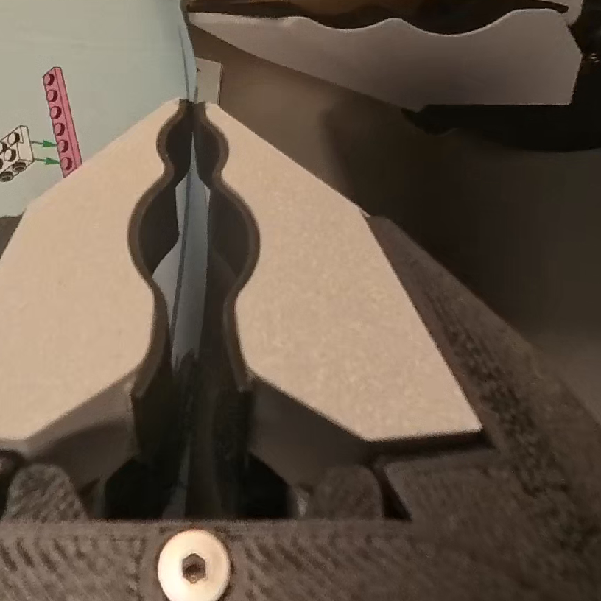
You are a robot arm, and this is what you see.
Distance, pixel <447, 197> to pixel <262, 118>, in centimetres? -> Approximately 7.0 centimetres
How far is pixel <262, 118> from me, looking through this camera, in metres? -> Approximately 0.190 metres
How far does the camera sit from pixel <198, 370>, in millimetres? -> Approximately 159 millimetres
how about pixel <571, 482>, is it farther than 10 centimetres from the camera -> No
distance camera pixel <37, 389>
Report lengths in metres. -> Approximately 0.069 metres
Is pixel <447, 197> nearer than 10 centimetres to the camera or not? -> No
